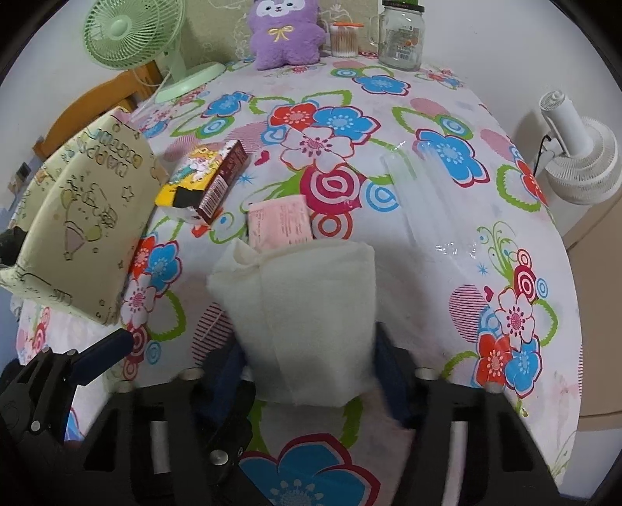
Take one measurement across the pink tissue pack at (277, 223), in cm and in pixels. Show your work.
Actual size ≈ 4.1 cm
Endpoints: (248, 229), (309, 217)
Size in pixels = √((309 - 248)² + (229 - 217)²) = 62 px
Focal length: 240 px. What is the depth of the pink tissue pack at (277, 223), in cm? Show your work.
Distance = focal length × actual size / size in pixels = 240 × 4.1 / 62 = 15.9 cm
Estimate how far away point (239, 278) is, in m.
0.101
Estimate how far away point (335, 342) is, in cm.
9.7
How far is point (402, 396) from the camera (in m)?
0.069
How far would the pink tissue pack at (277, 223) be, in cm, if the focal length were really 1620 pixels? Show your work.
Distance = focal length × actual size / size in pixels = 1620 × 4.1 / 62 = 107.1 cm
